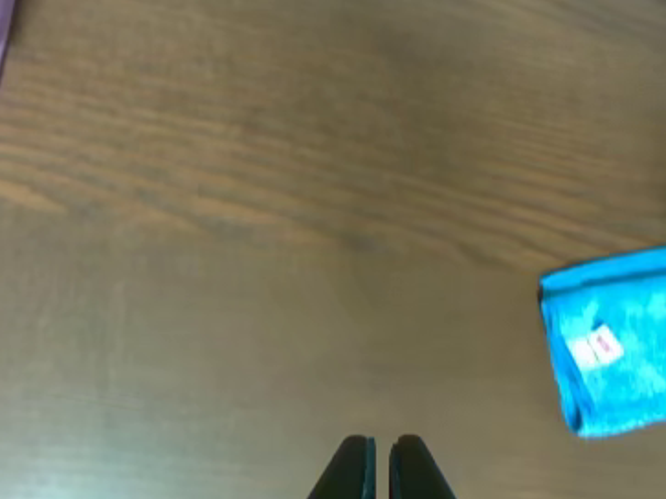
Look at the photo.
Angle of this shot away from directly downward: 15 deg
